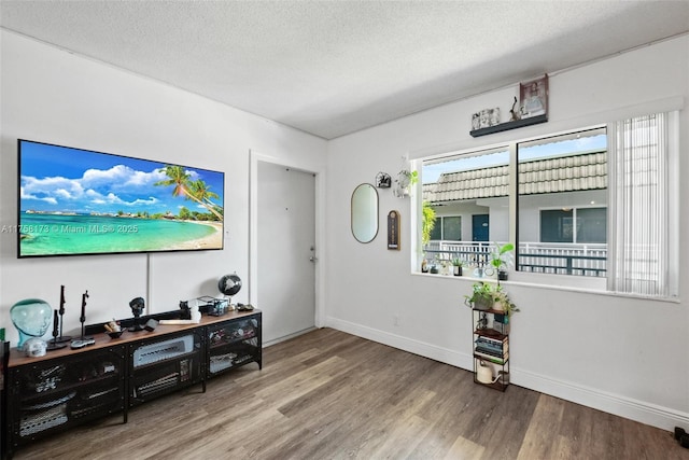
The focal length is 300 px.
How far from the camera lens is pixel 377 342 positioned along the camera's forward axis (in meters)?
3.53

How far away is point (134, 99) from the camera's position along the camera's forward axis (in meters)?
2.44

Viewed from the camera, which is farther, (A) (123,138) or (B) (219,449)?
(A) (123,138)

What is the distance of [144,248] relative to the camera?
241cm

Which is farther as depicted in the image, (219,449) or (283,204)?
(283,204)

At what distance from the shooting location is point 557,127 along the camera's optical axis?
7.87ft

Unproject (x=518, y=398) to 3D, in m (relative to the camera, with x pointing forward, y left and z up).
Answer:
(2.35, -1.38, -1.33)

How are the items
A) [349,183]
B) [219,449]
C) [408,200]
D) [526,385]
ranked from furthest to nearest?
[349,183]
[408,200]
[526,385]
[219,449]

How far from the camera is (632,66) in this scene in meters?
2.11

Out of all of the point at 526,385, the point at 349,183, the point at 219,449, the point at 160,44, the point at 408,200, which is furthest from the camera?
the point at 349,183

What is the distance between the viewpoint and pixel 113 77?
2348 mm

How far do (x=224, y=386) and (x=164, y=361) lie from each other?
56 cm

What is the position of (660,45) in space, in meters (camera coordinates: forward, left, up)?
(2.01, -2.15, 1.25)

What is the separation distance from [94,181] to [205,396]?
6.03ft

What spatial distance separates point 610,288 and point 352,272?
8.19ft

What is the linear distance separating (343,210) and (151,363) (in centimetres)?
259

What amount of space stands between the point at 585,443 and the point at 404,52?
2852mm

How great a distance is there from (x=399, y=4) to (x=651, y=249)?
7.54ft

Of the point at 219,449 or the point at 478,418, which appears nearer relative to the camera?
the point at 219,449

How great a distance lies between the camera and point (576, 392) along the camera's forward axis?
89.8 inches

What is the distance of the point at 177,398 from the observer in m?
2.32

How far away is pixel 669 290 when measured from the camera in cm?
199

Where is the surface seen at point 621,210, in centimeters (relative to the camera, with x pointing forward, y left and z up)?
(211, -198, 14)
